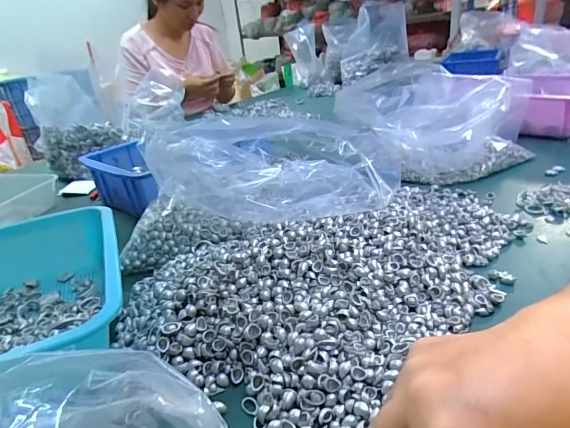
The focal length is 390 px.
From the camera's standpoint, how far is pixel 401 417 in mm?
183

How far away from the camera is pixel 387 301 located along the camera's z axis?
1.145 feet

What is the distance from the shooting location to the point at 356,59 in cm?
117.2

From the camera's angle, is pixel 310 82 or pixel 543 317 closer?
pixel 543 317

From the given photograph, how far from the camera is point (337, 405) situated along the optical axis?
10.76 inches

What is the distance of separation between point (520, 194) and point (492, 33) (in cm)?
98.4

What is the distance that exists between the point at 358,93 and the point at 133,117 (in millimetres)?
648

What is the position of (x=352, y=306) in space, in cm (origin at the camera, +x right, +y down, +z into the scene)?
(5.9, 8.0, 33.9)

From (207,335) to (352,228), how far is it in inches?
7.26

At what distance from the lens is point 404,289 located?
0.358 metres

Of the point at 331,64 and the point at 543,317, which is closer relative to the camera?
the point at 543,317

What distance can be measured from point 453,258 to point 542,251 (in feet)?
0.331

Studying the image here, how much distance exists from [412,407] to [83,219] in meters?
0.447

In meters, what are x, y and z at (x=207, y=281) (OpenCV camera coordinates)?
(-0.074, 0.063, 0.368)

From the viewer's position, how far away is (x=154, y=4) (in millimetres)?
1347

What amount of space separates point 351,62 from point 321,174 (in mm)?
849

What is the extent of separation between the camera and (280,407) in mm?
275

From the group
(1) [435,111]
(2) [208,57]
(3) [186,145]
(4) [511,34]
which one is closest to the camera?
(3) [186,145]

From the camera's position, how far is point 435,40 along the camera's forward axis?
208.2 centimetres

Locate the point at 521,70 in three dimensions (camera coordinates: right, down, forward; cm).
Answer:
(52.7, -31.9, 86.6)

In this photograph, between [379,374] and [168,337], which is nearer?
[379,374]

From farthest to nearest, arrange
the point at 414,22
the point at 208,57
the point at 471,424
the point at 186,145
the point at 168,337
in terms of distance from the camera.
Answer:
the point at 414,22 > the point at 208,57 > the point at 186,145 > the point at 168,337 > the point at 471,424

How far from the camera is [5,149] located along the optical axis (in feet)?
6.262
